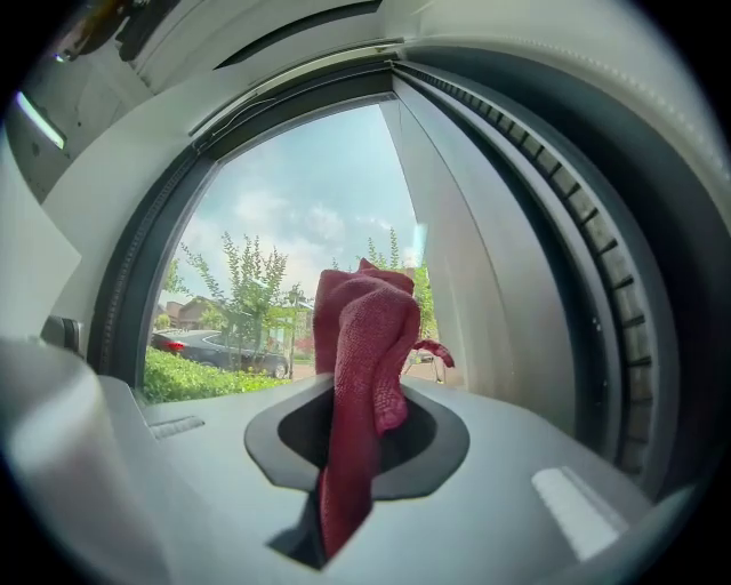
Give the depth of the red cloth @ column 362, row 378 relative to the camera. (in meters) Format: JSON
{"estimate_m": 0.075}
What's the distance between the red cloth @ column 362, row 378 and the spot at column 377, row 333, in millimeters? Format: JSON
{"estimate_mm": 23}
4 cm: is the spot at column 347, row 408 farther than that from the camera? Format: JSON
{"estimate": true}
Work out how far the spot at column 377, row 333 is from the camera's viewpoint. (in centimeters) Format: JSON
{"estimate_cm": 8.3}
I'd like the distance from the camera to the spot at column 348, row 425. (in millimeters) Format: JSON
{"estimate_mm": 69}
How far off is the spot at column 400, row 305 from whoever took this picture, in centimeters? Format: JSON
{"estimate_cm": 9.2}
